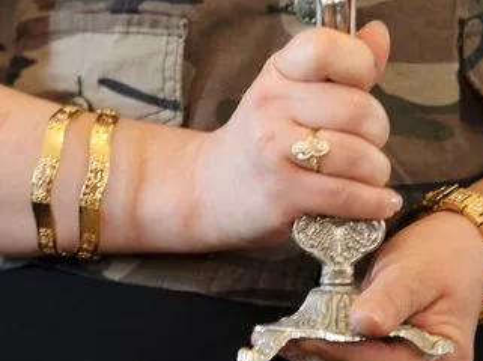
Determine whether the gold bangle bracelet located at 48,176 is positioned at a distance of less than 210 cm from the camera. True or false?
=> True.
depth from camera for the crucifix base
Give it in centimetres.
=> Relative to the camera, the crucifix base sits at a depth of 88.8 cm.
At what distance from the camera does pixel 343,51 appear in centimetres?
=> Pixel 343,51 appears at a camera distance of 89.0 cm.
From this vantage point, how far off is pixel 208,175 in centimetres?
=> In camera coordinates, pixel 208,175 has a depth of 94.2 cm.
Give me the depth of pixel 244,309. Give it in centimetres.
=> The depth of pixel 244,309 is 98.6 cm.
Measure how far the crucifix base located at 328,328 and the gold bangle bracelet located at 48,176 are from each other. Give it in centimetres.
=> The straight-line distance between the crucifix base located at 328,328 and the gold bangle bracelet located at 48,176 is 14.2 cm.
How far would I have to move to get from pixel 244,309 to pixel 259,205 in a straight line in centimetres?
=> As the crow flies, pixel 244,309 to pixel 259,205 is 8.6 cm.
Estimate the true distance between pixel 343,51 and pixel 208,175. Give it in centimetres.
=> The vector from pixel 343,51 to pixel 208,175 has a length of 9.2 cm.
